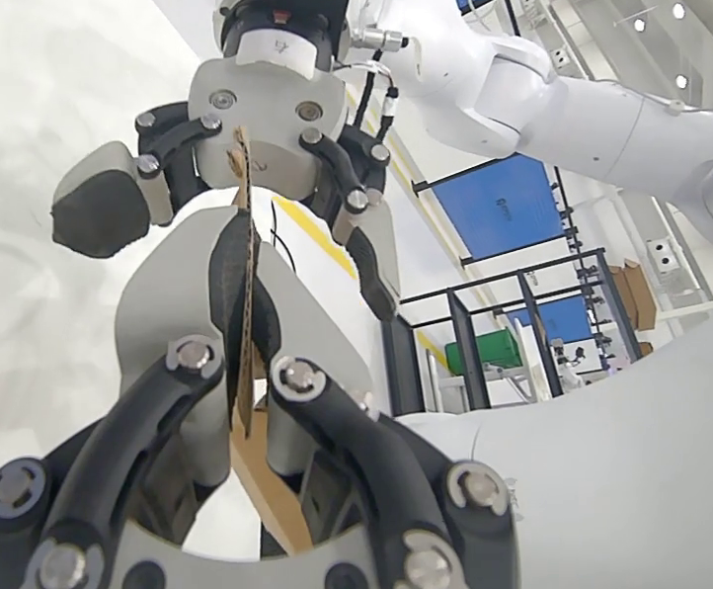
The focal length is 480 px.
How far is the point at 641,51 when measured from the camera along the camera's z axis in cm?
487.5

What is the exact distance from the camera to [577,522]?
461 mm

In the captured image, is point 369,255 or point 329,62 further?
point 329,62

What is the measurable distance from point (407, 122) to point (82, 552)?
3.882 meters

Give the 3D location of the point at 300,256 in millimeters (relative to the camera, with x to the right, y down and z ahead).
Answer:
(-240, -164, 2064)

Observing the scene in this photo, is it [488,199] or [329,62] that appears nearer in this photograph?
[329,62]

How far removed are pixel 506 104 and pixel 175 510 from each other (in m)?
0.463

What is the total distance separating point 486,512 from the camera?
0.252 feet

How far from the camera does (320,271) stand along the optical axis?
2193 millimetres

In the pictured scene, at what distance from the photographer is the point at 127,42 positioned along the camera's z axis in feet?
1.370

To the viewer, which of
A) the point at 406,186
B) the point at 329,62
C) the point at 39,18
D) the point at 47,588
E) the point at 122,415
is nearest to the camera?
the point at 47,588

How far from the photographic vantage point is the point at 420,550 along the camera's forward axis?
0.065 metres

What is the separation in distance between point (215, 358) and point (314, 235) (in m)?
2.169

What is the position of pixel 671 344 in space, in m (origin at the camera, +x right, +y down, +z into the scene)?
(0.269, 0.042, 0.468)

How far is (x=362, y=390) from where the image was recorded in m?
0.092

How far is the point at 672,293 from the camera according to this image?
4.776 meters

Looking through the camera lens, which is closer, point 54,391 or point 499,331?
point 54,391

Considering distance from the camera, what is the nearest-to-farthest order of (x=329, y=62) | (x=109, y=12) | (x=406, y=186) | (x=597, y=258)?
(x=329, y=62) → (x=109, y=12) → (x=597, y=258) → (x=406, y=186)

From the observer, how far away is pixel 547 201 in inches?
161.96

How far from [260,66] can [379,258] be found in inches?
4.02

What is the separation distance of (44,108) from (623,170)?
1.744ft

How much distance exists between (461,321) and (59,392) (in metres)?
2.322

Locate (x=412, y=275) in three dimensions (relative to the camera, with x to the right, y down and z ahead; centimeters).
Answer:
(37.7, -13.8, 345.2)
